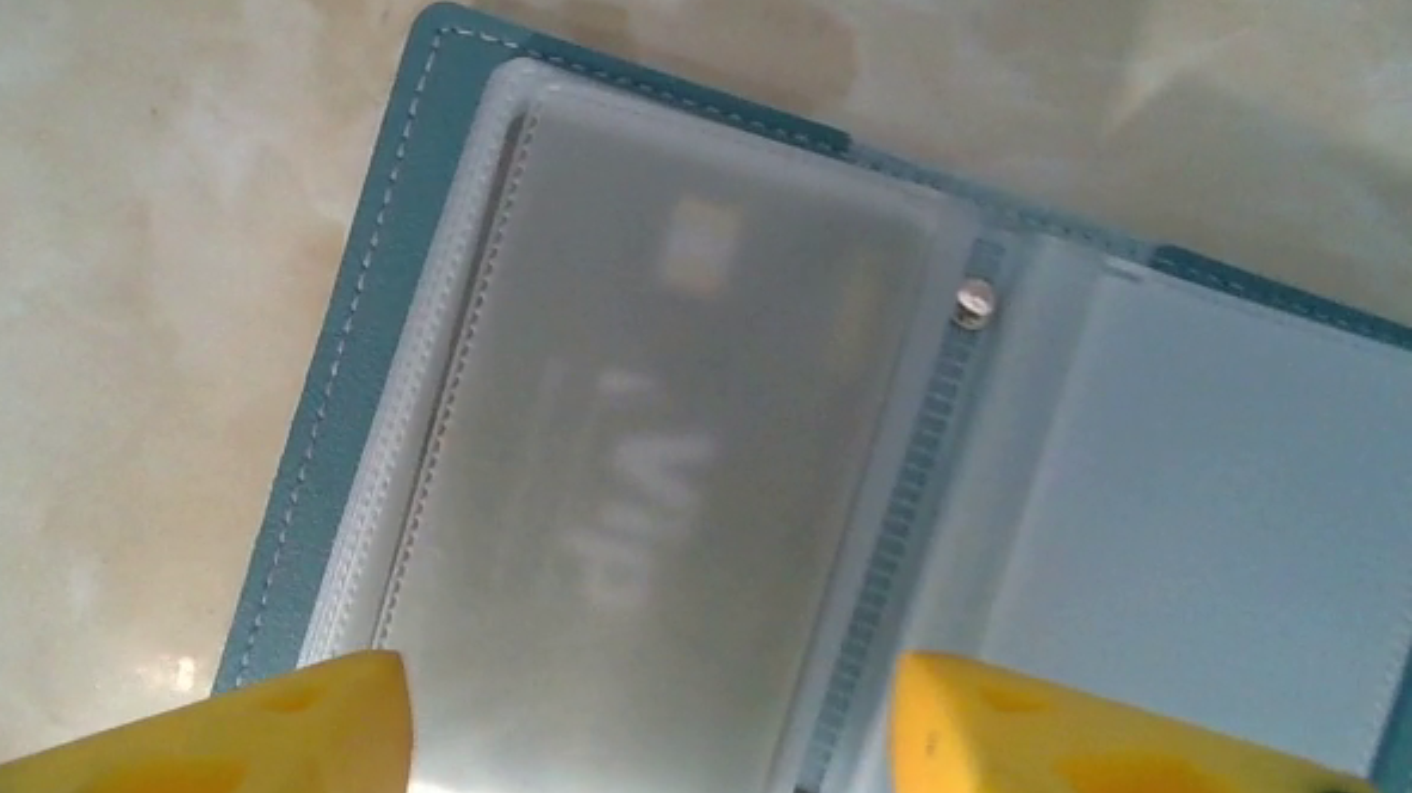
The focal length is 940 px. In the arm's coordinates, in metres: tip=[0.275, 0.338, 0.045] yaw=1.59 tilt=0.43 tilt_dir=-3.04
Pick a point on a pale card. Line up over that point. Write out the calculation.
Pale card: at (648, 478)
Where the gripper would land: (660, 621)
Offset right in the picture: about -0.002 m
Offset up in the picture: about 0.018 m
Picture right, in the arm's axes = (cos(yaw), sin(yaw)) = (cos(1.59), sin(1.59)) = (-0.019, 1.000)
Picture up, in the arm's axes = (-sin(yaw), cos(yaw)) = (-1.000, -0.019)
Move = offset right * picture right + offset up * picture up = -0.002 * (-0.019, 1.000) + 0.018 * (-1.000, -0.019) = (-0.018, -0.002) m
New position = tip + move = (0.275, 0.338) + (-0.018, -0.002) = (0.257, 0.336) m
Length of the move = sqrt((-0.018)^2 + (-0.002)^2) = 0.018 m
Lined up before moving (within 0.02 m)? 0.018 < 0.02, so yes
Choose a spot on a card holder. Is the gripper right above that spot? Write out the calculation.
Card holder: at (350, 359)
Where the gripper would land: (660, 621)
Offset right in the picture: about -0.041 m
Offset up in the picture: about 0.033 m
Picture right, in the arm's axes = (cos(yaw), sin(yaw)) = (cos(1.59), sin(1.59)) = (-0.019, 1.000)
Picture up, in the arm's axes = (-sin(yaw), cos(yaw)) = (-1.000, -0.019)
Move = offset right * picture right + offset up * picture up = -0.041 * (-0.019, 1.000) + 0.033 * (-1.000, -0.019) = (-0.032, -0.042) m
New position = tip + move = (0.275, 0.338) + (-0.032, -0.042) = (0.243, 0.296) m
Length of the move = sqrt((-0.032)^2 + (-0.042)^2) = 0.053 m
Lined up (within 0.02 m)? 0.053 >= 0.02, so no
